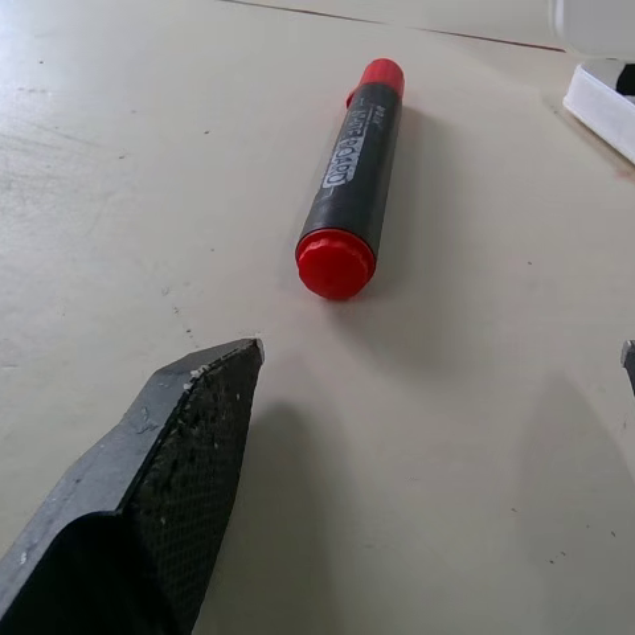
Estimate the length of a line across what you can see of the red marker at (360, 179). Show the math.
True span ~ 1.8 cm
Endpoints: (324, 173), (388, 184)
Apparent span = sqrt((388 - 324)**2 + (184 - 173)**2) = 65 px
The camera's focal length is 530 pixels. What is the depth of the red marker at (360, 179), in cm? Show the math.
Depth = focal length * true span / apparent span = 530 * 1.8 / 65 = 14.7 cm
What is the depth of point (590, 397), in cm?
11.5
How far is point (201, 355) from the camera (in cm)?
8.7
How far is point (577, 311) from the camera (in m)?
0.135
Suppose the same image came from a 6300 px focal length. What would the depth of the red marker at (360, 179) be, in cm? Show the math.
Depth = focal length * true span / apparent span = 6300 * 1.8 / 65 = 174.5 cm
